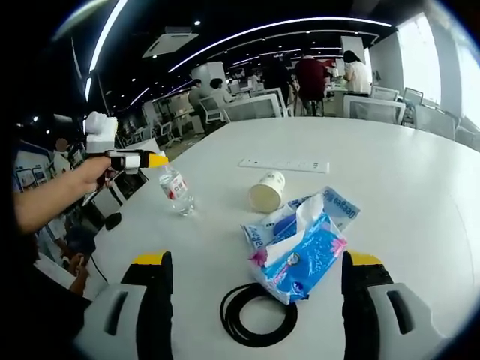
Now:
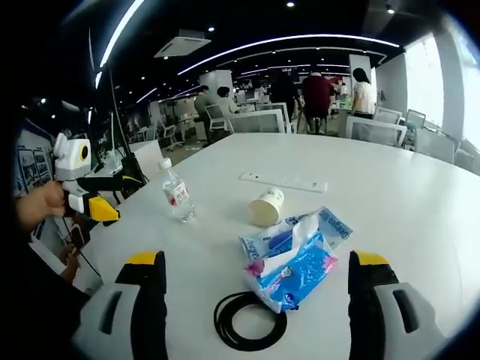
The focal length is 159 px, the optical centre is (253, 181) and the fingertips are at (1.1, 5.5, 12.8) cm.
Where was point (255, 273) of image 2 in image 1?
[260, 262]
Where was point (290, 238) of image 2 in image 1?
[295, 222]
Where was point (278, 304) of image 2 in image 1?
[286, 294]
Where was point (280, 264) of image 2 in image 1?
[285, 251]
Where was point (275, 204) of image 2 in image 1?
[277, 188]
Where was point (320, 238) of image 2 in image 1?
[327, 219]
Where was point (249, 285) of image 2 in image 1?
[254, 276]
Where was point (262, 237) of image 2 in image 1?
[265, 223]
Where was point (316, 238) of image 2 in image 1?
[323, 220]
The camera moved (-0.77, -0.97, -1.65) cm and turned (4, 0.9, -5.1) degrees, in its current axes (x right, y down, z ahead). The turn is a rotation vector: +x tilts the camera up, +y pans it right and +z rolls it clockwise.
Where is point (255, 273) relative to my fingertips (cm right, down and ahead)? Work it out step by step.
Match in image 1: (260, 262)
Lens distortion: too large to triangulate
Depth ≈ 22.4 cm
Right of the camera ≈ 0.3 cm
Down from the camera ≈ 14.6 cm
Offset = (right, down, depth) − fingertips = (0.3, 14.6, 22.4) − (1.1, 5.5, 12.8) = (-0.8, 9.1, 9.6) cm
If I closed now, would that point be between the fingertips? no
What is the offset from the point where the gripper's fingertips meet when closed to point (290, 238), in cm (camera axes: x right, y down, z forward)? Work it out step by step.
Match in image 1: (295, 222)
Lens distortion: small
With the camera's turn undone = (295, 222) rotated by (-4, -0.9, 5.1) degrees = (289, 237)
Shift in x = 289 − 290 = -1 px, too small to triangulate
Depth ≈ 28.8 cm
Right of the camera ≈ 7.1 cm
Down from the camera ≈ 11.0 cm
Offset = (right, down, depth) − fingertips = (7.1, 11.0, 28.8) − (1.1, 5.5, 12.8) = (6.0, 5.5, 16.0) cm
If I closed now, would that point be between the fingertips? no
